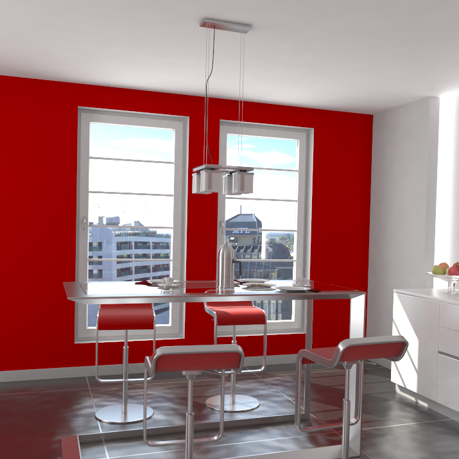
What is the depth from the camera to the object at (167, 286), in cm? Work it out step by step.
Edges: (158, 286), (180, 286)
True span across the view ≈ 13.1 cm
Apparent span = 180 − 158 = 22 px
Focal length ≈ 570 px
Distance = focal length × true span ÷ apparent span = 570 × 13.1 ÷ 22 = 339.4 cm
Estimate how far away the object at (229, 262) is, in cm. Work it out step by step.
Edges: (226, 241), (225, 289)
True span across the view ≈ 29.8 cm
Apparent span = √((226 − 225)² + (289 − 241)²) = 48 px
Distance = focal length × true span ÷ apparent span = 570 × 29.8 ÷ 48 = 353.9 cm
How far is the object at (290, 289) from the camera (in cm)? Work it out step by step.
Edges: (275, 288), (310, 289)
True span across the view ≈ 20.4 cm
Apparent span = √((310 − 275)² + (289 − 288)²) = 35 px
Distance = focal length × true span ÷ apparent span = 570 × 20.4 ÷ 35 = 332.2 cm
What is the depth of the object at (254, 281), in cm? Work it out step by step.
Edges: (236, 280), (267, 280)
True span across the view ≈ 20.8 cm
Apparent span = 267 − 236 = 31 px
Distance = focal length × true span ÷ apparent span = 570 × 20.8 ÷ 31 = 382.5 cm
